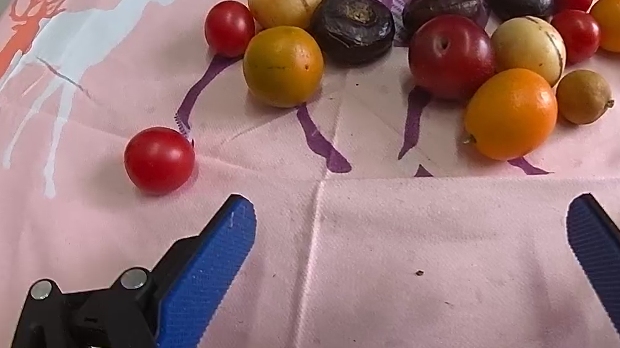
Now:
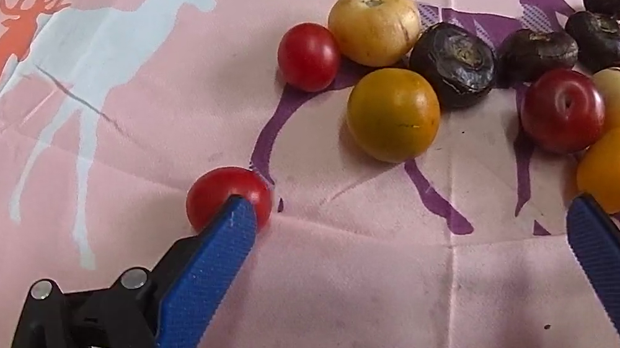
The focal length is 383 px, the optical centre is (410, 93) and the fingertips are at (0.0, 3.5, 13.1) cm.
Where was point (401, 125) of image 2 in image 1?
[272, 67]
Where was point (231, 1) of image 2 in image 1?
out of view
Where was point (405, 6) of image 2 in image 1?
out of view
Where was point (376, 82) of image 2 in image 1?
[260, 35]
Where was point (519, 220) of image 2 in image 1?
[401, 163]
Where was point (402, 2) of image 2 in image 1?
out of view
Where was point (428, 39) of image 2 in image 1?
[324, 3]
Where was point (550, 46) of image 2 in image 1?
out of view
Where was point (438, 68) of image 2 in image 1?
[325, 25]
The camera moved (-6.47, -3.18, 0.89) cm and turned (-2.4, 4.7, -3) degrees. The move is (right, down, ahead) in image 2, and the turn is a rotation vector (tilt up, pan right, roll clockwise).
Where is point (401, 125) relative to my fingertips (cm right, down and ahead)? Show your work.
Match in image 1: (272, 67)
Lens distortion: small
With the camera's turn undone = (272, 67) rotated by (2.4, -4.7, 3) degrees = (237, 41)
Shift in x = 237 − 401 = -164 px
Pixels from centre = 237 − 410 = -173 px
Depth = (focal length × move right − pixels from centre × move ahead) ÷ shift = (383 × (-6.47) − (-173) × 0.89) ÷ (-164) = (-2478.01 − (-153.97)) ÷ (-164) = -2324.04 ÷ (-164) = 14.2 cm
Right of the camera = (x − centre x) × depth ÷ focal length = (401 − 410) × 14.2 ÷ 383 = -0.3 cm
Down from the camera = (y − centre y) × depth ÷ focal length = (125 − 93) × 14.2 ÷ 383 = 1.2 cm
From the fingertips = (right, down, depth) − fingertips = (-0.3, 1.2, 14.2) − (0.0, 3.5, 13.1) = (-0.3, -2.3, 1.1) cm
If I closed now, would that point be between the fingertips? no
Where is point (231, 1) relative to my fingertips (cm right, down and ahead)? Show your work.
Match in image 1: out of view, so can't triangulate
Estimated depth ≈ 19.8 cm
Right of the camera ≈ -10.3 cm
Down from the camera ≈ -5.3 cm
From the fingertips = (right, down, depth) − fingertips = (-10.3, -5.3, 19.8) − (0.0, 3.5, 13.1) = (-10.3, -8.8, 6.7) cm
If I closed now, would that point be between the fingertips? no
